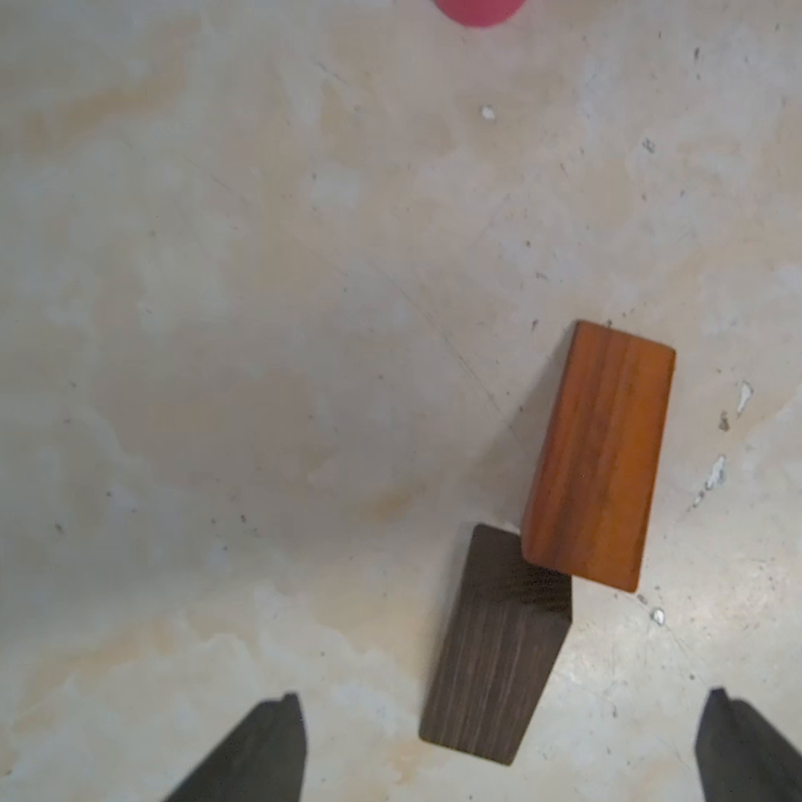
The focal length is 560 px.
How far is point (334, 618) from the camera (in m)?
0.16
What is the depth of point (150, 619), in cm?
16.4
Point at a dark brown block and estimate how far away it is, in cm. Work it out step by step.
Position in the image: (497, 651)
Edge pixels: (446, 630), (555, 662)
Size in pixels = sqrt((555 - 446)^2 + (662 - 630)^2) = 114 px
True size ≈ 2.9 cm
Distance from the camera = focal length * true size / size in pixels = 560 * 2.9 / 114 = 14.2 cm
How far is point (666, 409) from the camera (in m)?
0.15
